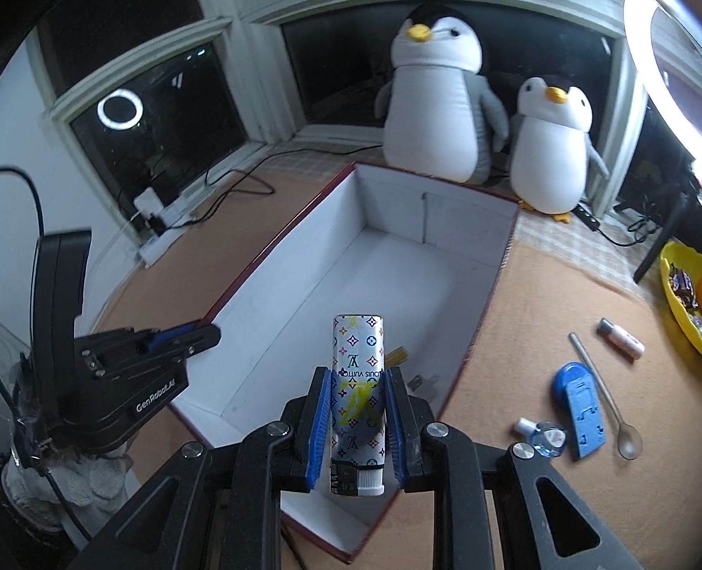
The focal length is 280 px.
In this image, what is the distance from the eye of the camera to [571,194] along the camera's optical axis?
0.296m

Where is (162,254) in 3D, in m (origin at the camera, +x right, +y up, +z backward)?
(-0.357, 0.064, -0.450)

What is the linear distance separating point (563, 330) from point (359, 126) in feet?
1.825

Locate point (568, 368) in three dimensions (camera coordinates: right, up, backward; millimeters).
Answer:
(210, -77, -205)

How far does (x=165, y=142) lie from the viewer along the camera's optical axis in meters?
0.448

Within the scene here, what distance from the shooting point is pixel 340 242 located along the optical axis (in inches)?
13.41

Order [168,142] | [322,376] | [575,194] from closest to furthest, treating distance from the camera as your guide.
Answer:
[322,376] < [575,194] < [168,142]

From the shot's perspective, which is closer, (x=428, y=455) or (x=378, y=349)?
(x=428, y=455)

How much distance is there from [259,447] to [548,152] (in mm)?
415

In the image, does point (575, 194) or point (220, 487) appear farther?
point (575, 194)

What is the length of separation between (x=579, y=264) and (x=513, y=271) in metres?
0.112

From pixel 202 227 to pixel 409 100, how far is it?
40.9 cm

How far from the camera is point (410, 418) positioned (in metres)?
0.080

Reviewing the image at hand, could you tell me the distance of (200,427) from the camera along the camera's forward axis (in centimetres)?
16.2

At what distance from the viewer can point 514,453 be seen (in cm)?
5.8

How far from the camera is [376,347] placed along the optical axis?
0.384ft

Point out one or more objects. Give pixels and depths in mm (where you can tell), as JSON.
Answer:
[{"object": "blue stand", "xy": [580, 410], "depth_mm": 176}, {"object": "spoon", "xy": [603, 391]}, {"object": "brown table", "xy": [561, 305], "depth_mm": 260}, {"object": "white box", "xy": [309, 268], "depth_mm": 308}, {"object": "small bottle", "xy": [544, 435], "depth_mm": 175}, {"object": "pale tube", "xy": [622, 337]}]

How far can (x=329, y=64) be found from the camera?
0.527 meters
